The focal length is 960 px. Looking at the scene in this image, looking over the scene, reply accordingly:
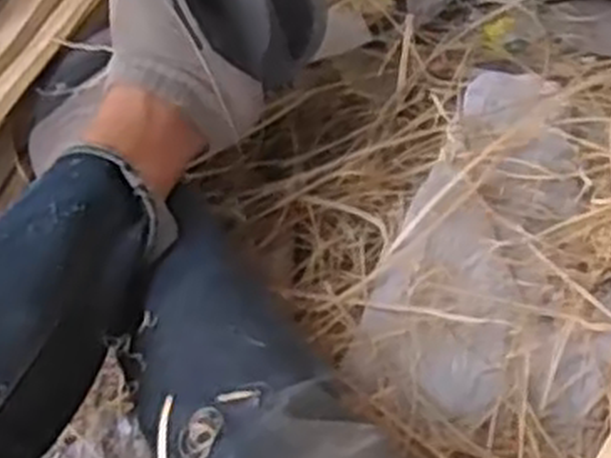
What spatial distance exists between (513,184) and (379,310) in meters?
0.15

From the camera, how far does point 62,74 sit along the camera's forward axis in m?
0.86

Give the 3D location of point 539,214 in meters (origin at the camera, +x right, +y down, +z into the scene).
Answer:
(0.188, -0.011, 0.755)

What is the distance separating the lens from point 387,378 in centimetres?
70.1

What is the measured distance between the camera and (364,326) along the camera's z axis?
0.74 m

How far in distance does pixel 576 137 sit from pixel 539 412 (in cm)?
25.1

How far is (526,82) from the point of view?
83.9 cm

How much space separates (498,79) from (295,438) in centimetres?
44.8

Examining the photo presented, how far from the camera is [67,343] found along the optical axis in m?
0.61

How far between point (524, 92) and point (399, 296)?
0.23 meters

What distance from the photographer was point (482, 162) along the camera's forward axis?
0.78 metres

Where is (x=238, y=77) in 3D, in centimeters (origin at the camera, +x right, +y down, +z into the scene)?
(-5.1, -12.0, 77.9)

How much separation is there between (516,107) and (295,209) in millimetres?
215

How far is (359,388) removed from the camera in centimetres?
70.8

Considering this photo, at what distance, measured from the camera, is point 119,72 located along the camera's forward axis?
2.459 feet

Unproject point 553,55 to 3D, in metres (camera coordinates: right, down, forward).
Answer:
(0.252, -0.175, 0.963)

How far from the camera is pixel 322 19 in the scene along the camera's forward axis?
885 mm

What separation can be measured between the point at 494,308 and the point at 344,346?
0.12m
